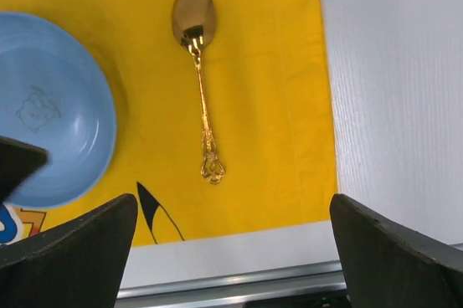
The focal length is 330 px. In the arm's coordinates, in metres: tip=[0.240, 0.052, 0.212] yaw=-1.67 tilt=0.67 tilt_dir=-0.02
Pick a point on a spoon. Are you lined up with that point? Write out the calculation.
Spoon: at (200, 76)
Where the gripper would land if lowered straight down: (246, 135)
Error right in the picture: about -0.046 m
Error up in the picture: about 0.060 m
Picture right, in the arm's axes = (cos(yaw), sin(yaw)) = (cos(-1.67), sin(-1.67)) = (-0.099, -0.995)
Picture up, in the arm's axes = (-sin(yaw), cos(yaw)) = (0.995, -0.099)
Move = error right * picture right + error up * picture up = -0.046 * (-0.099, -0.995) + 0.060 * (0.995, -0.099) = (0.064, 0.040) m
Goal = tip + move = (0.240, 0.052) + (0.064, 0.040) = (0.304, 0.092) m
Distance to move = sqrt(0.064^2 + 0.040^2) = 0.075 m
Lined up (within 0.02 m)? 0.075 >= 0.02, so no
